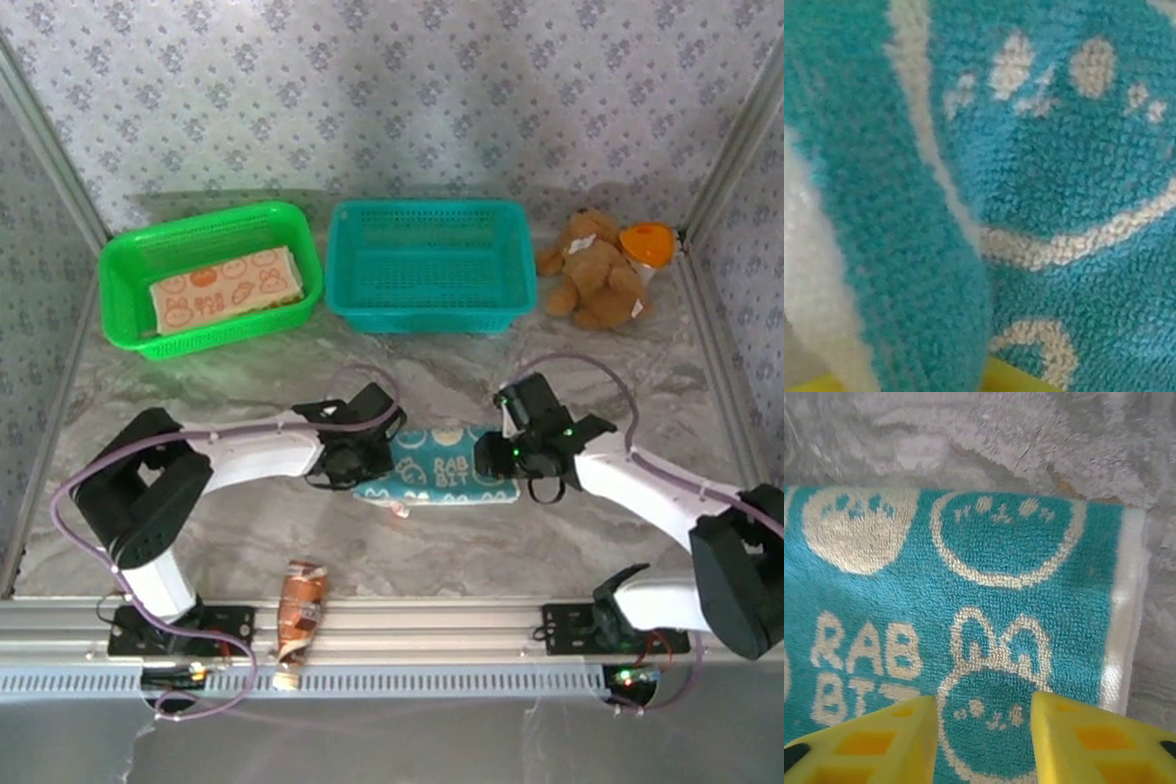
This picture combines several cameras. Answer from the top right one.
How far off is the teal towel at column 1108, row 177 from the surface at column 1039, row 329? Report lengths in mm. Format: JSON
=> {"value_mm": 24}
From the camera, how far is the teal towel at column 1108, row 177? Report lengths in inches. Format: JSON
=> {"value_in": 3.3}
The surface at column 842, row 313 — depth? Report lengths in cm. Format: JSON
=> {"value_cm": 6.5}
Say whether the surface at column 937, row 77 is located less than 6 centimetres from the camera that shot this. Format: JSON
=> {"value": false}
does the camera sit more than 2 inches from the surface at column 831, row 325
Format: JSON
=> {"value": true}
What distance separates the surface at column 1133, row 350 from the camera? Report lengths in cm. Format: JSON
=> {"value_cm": 9.4}
